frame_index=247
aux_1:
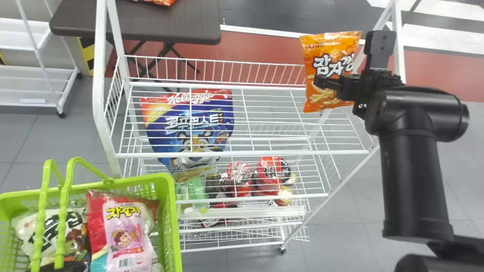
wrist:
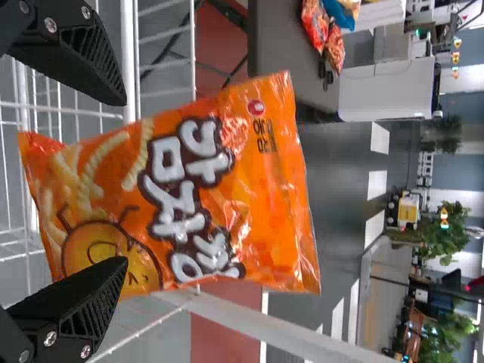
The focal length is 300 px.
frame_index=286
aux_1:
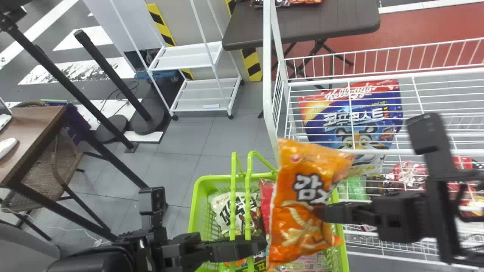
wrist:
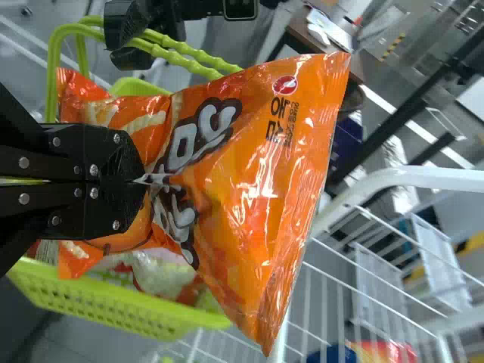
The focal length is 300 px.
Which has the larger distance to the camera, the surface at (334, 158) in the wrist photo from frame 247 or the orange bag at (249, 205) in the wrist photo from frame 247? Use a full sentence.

Between the orange bag at (249, 205) in the wrist photo from frame 247 and the surface at (334, 158) in the wrist photo from frame 247, the one that lies farther from the camera is the surface at (334, 158) in the wrist photo from frame 247.

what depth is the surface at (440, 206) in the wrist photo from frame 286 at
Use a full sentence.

From where the picture was taken, the surface at (440, 206) in the wrist photo from frame 286 is about 77.4in away.

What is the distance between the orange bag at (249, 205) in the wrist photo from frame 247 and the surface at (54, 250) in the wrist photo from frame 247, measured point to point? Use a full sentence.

Taking depth into account, the orange bag at (249, 205) in the wrist photo from frame 247 and the surface at (54, 250) in the wrist photo from frame 247 are 6.0in apart.

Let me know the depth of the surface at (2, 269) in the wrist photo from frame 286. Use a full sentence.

Measured from the camera, the surface at (2, 269) in the wrist photo from frame 286 is 3.8in away.

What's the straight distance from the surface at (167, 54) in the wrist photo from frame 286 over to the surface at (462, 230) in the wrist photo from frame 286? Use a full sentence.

Going straight from the surface at (167, 54) in the wrist photo from frame 286 to the surface at (462, 230) in the wrist photo from frame 286 covers 80.5in.

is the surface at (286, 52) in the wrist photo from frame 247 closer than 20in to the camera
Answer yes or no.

No.

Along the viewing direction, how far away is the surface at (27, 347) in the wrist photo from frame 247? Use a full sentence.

The surface at (27, 347) in the wrist photo from frame 247 is at a depth of 3.4in.

